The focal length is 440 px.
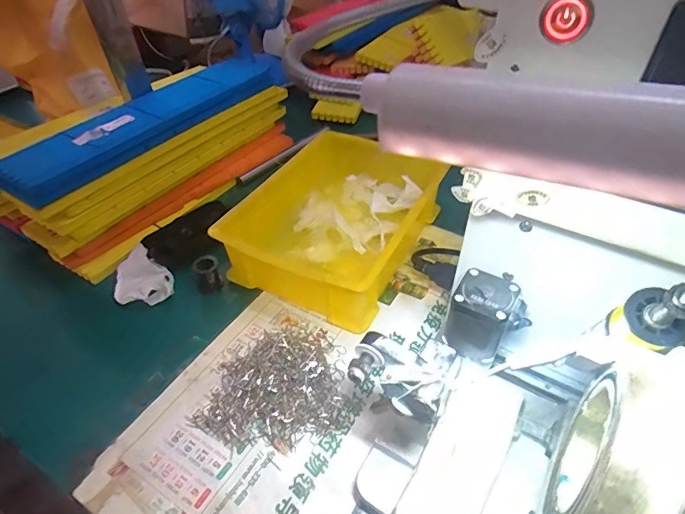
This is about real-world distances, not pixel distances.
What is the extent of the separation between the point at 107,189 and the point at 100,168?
2.3 centimetres

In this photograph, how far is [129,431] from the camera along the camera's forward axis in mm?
363

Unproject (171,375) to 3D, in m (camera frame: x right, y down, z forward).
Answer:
(-0.156, 0.108, 0.399)

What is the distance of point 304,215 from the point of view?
1.705ft

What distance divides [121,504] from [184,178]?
36.5 centimetres

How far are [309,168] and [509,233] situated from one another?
0.950 ft

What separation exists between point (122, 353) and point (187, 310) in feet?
0.236

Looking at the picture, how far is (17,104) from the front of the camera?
80.9 centimetres

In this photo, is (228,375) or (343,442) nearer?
(343,442)

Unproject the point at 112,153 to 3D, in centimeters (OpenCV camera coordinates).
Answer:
(-24.2, -10.8, 45.9)

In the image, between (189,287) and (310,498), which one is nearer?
(310,498)

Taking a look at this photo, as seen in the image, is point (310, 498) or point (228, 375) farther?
point (228, 375)

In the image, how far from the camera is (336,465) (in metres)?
0.342

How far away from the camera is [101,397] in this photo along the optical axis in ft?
1.269

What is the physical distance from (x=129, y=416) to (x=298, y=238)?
0.245 meters

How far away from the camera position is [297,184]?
53.0 cm

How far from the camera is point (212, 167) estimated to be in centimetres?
58.2

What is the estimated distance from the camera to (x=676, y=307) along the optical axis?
0.177 metres

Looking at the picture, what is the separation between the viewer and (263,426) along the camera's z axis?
361 millimetres

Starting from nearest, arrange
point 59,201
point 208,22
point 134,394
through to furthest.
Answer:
point 134,394 < point 59,201 < point 208,22

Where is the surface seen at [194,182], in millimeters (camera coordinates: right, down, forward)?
(-191, -96, 566)

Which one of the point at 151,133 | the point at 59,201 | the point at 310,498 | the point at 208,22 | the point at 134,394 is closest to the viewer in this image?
the point at 310,498

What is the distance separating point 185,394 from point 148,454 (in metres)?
0.054
